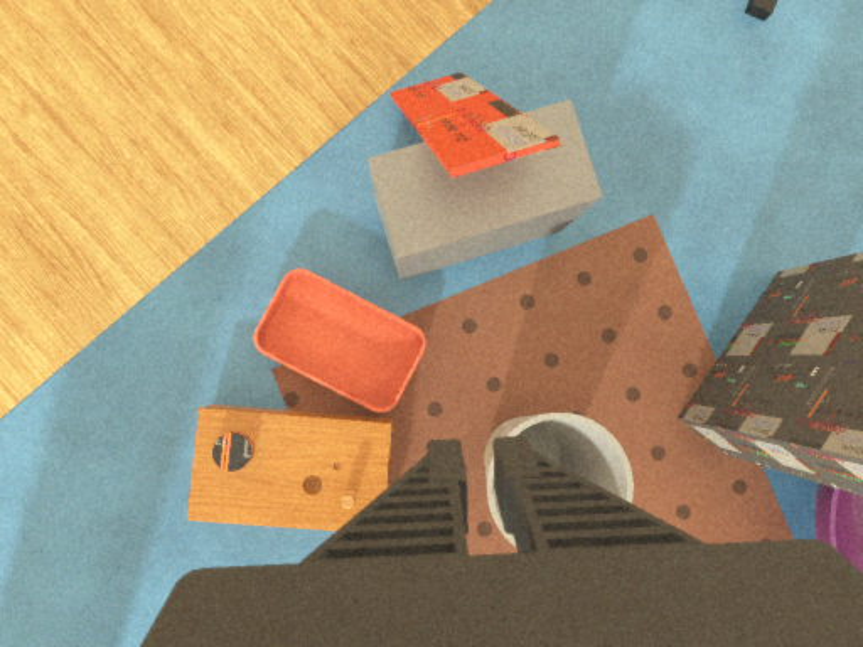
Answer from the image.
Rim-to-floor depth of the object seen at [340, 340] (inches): 0.6
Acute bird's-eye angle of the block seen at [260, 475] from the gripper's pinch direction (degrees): 7
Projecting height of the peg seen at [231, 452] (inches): 0.3
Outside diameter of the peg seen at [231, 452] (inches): 0.8
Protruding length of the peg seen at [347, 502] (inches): 0.5
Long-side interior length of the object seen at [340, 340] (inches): 3.5
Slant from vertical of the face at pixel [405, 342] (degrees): 90
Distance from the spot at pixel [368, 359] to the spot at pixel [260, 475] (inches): 3.6
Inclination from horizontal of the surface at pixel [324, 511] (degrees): 0
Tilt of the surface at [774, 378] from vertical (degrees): 0
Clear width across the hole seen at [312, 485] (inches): 0.4
